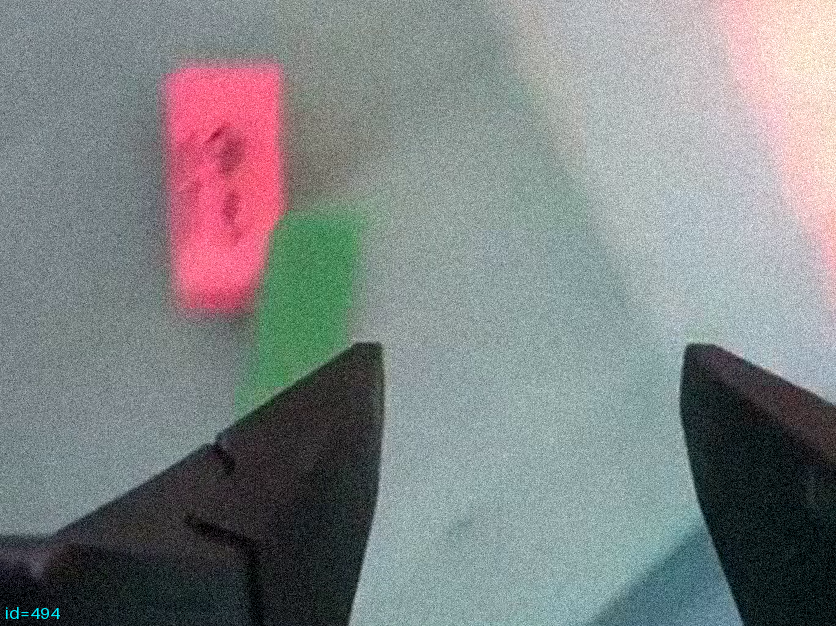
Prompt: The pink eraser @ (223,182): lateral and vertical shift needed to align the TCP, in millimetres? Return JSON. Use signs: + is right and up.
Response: {"right_mm": -64, "up_mm": 11}

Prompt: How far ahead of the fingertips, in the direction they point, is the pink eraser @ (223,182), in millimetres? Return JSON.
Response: {"value_mm": 66}

